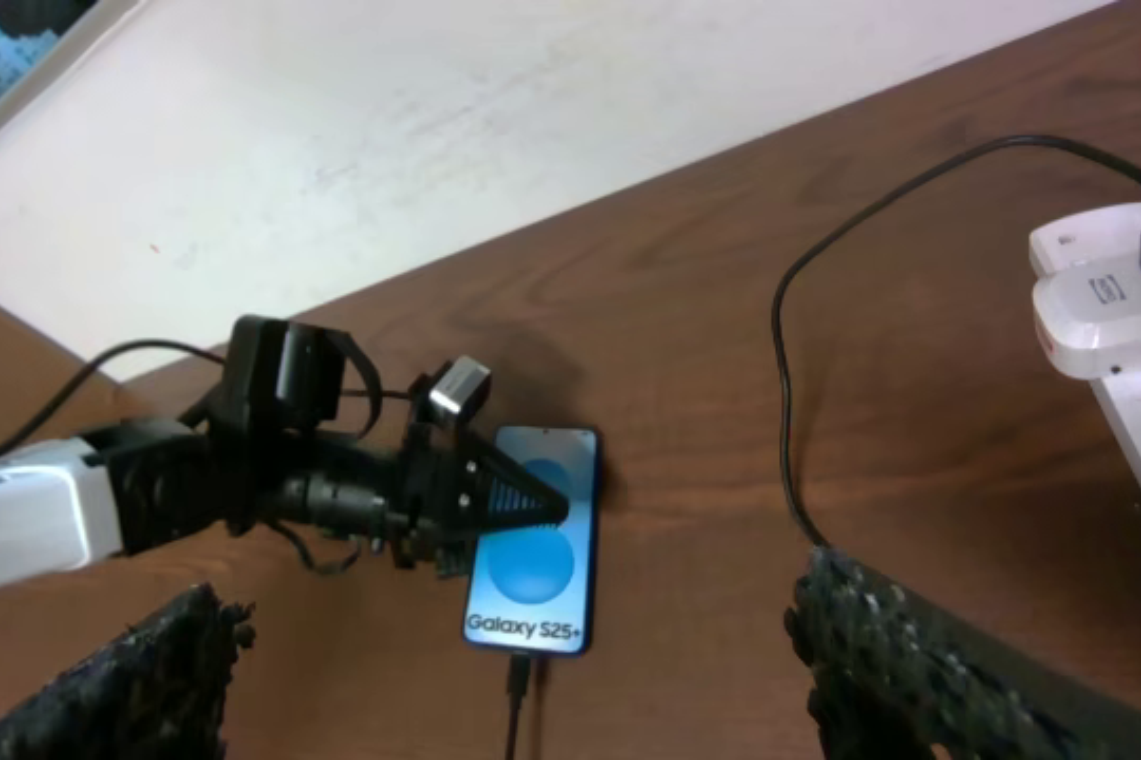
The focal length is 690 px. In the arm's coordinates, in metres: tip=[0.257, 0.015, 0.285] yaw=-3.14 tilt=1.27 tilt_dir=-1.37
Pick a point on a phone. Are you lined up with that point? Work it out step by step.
Phone: at (531, 583)
Going straight down, the gripper lands: below the image
Error right in the image: about -0.137 m
Error up in the image: about 0.167 m
Image right, in the arm's axes = (cos(yaw), sin(yaw)) = (cos(-3.14), sin(-3.14)) = (-1.000, -0.002)
Image up, in the arm's axes = (-sin(yaw), cos(yaw)) = (0.002, -1.000)
Move = error right * image right + error up * image up = -0.137 * (-1.000, -0.002) + 0.167 * (0.002, -1.000) = (0.137, -0.167) m
Goal = tip + move = (0.257, 0.015) + (0.137, -0.167) = (0.394, -0.152) m
Distance to move = sqrt(0.137^2 + (-0.167)^2) = 0.216 m
Lined up (within 0.02 m)? 0.216 >= 0.02, so no
